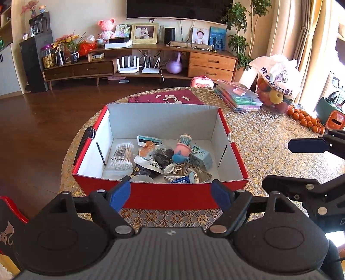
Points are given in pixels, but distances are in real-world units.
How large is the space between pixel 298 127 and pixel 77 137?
855mm

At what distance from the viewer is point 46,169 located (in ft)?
3.029

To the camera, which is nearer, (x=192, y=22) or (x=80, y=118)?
(x=80, y=118)

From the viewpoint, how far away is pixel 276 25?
3.609 ft

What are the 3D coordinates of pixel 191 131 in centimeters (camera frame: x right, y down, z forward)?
(5.4, -3.1, 42.2)

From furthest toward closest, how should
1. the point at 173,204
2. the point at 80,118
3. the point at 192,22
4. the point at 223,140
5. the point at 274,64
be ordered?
the point at 192,22, the point at 80,118, the point at 274,64, the point at 223,140, the point at 173,204

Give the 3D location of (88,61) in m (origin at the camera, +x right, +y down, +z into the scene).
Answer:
(-0.965, -0.956, 1.535)

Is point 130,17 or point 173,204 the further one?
point 130,17

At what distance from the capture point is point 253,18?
1.202m

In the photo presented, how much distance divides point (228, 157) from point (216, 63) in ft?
5.028

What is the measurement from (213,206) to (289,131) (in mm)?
487

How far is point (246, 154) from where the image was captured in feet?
1.366

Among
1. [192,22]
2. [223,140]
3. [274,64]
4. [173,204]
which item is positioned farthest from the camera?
[192,22]

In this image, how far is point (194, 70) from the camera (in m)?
1.589

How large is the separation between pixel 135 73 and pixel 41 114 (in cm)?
123.0

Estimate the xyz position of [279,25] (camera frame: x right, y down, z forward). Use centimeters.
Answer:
(115.1, -124.7, 105.5)

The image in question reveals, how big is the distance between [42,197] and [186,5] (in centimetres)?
221.4

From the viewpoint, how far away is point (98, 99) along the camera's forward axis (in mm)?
1595

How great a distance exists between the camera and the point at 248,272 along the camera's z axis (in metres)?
0.034

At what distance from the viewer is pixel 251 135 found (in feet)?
1.582

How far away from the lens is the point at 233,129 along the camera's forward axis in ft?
1.629

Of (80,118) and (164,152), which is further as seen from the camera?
(80,118)

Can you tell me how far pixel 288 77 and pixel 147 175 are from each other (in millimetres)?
627
